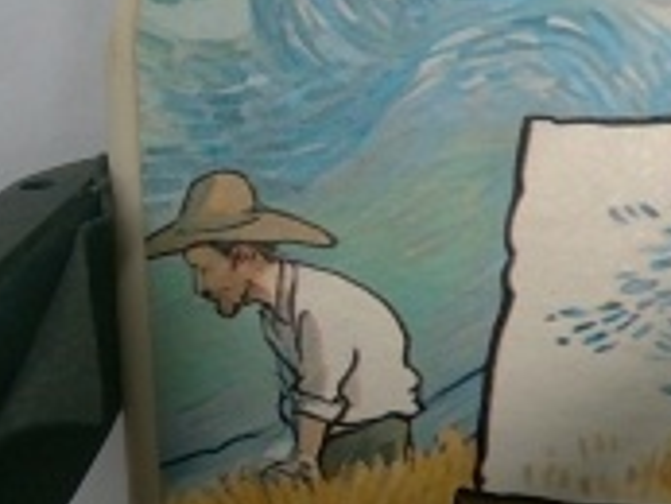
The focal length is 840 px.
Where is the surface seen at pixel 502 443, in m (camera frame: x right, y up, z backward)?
(0.015, -0.017, -0.074)

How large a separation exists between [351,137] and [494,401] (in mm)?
26

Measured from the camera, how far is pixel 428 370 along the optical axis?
0.07 meters

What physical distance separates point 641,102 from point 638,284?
1.6cm

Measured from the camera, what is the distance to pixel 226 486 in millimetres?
77

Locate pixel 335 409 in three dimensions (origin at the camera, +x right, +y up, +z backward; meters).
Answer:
(0.000, -0.014, -0.075)

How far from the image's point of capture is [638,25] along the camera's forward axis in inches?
2.79

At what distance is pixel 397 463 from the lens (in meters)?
0.07

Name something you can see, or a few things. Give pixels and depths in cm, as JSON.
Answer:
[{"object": "painted phone case", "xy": [498, 257], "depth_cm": 7.3}]

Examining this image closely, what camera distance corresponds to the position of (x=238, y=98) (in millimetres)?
75

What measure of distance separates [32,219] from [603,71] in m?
0.05

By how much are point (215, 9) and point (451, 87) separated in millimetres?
22

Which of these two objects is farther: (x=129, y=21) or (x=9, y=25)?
(x=9, y=25)

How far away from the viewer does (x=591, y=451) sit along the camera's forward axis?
7.3cm

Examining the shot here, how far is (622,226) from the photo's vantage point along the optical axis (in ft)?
0.23

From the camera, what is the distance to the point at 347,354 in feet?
0.24

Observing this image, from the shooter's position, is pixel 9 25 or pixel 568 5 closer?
pixel 568 5
